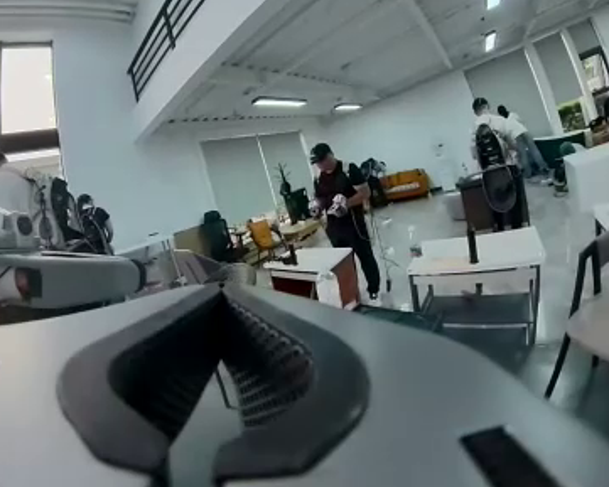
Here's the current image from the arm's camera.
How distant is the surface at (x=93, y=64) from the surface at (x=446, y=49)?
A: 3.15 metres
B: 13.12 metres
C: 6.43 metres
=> C
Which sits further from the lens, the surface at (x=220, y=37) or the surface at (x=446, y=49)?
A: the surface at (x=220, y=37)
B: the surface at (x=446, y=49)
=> B
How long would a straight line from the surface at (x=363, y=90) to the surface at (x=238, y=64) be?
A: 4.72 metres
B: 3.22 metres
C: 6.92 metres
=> B
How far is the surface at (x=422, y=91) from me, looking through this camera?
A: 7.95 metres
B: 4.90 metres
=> B
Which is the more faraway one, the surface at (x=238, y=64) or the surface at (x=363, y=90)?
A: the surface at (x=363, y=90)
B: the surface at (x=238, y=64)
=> A
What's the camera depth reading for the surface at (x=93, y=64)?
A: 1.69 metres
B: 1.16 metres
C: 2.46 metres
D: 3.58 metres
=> C
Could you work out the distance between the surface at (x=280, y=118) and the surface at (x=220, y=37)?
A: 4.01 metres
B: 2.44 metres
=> A
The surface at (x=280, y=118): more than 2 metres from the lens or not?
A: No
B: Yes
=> B
